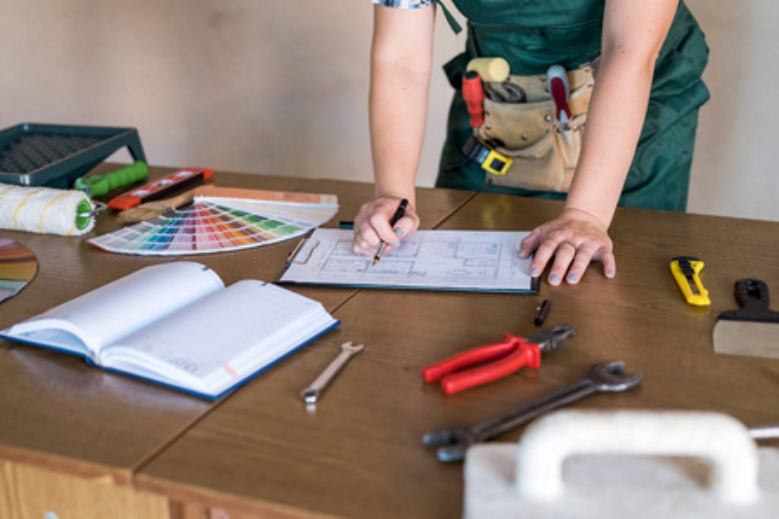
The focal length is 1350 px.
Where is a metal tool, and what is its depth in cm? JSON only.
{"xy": [532, 410], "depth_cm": 161.6}
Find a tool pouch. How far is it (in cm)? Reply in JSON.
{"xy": [537, 132], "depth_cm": 236.2}
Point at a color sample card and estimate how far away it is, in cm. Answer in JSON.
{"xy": [217, 227], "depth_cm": 220.6}
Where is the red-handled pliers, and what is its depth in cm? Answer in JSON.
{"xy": [495, 358], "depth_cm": 172.7}
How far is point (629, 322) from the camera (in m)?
1.826
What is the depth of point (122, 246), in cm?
213.7
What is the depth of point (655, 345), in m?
1.764
